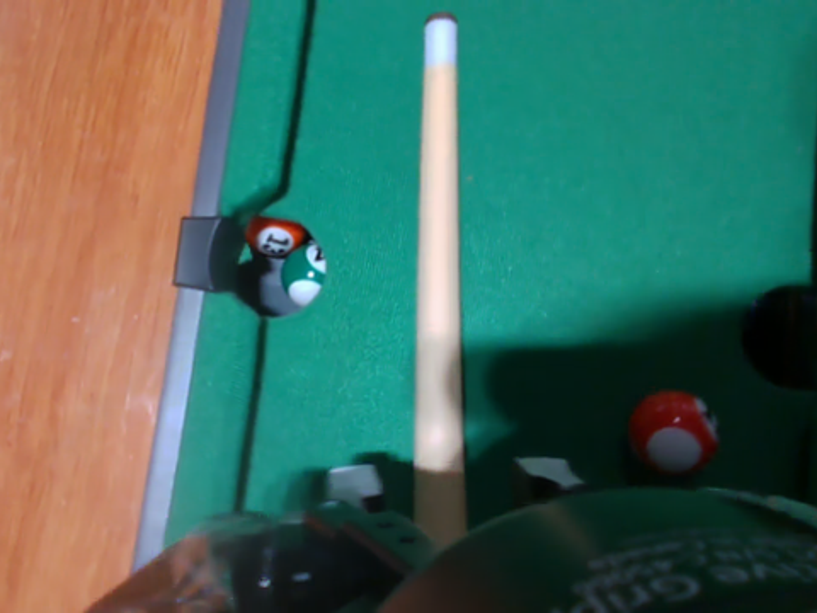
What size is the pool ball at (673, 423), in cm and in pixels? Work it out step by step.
Actual size ≈ 2.4 cm
Endpoints: (673, 392), (673, 472)
Apparent size = 472 − 392 = 80 px
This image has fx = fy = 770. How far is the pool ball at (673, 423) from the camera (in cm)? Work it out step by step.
Distance = focal length × actual size ÷ apparent size = 770 × 2.4 ÷ 80 = 23.1 cm
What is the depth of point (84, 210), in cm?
32.5
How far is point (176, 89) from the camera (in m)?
0.33
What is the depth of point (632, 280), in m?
0.26
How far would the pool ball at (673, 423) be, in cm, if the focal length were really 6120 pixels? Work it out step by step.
Distance = focal length × actual size ÷ apparent size = 6120 × 2.4 ÷ 80 = 183.6 cm
